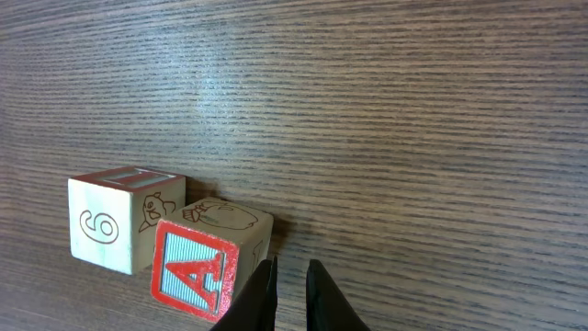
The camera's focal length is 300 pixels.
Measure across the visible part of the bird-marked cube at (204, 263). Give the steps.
Physical size ≈ 4.0 cm
Edge pixels: (191, 312), (223, 201)
Size in pixels = √((223 - 191)² + (312 - 201)²) = 116 px
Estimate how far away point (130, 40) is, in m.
0.124
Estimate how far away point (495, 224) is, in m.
0.094
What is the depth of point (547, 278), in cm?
9.2
